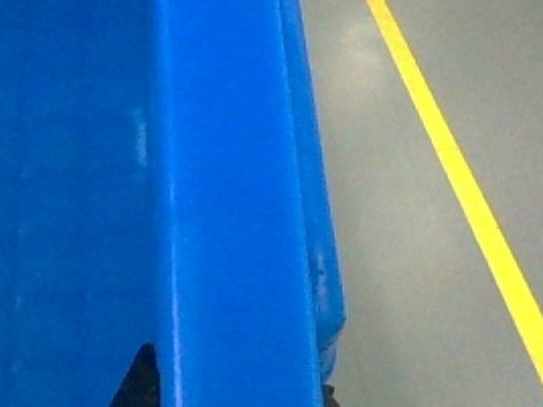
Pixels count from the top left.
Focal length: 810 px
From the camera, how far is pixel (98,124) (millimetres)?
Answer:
About 268 millimetres.
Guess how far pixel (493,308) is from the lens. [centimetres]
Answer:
162 centimetres.
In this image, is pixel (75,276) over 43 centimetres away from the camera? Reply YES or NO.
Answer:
NO
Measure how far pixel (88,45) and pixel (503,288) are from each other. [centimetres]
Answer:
About 148 centimetres apart.
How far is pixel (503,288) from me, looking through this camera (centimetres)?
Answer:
Roughly 165 centimetres.
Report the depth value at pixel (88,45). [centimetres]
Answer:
Pixel (88,45) sits about 28 centimetres away.
